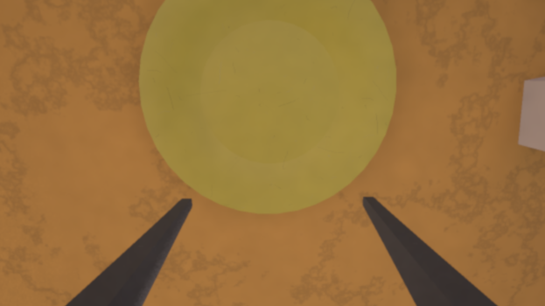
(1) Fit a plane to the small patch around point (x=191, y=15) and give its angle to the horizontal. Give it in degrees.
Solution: 14°
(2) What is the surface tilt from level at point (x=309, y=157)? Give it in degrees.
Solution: 21°
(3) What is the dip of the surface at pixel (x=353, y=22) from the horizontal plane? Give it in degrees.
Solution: 14°
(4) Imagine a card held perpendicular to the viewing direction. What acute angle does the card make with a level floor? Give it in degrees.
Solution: 15°
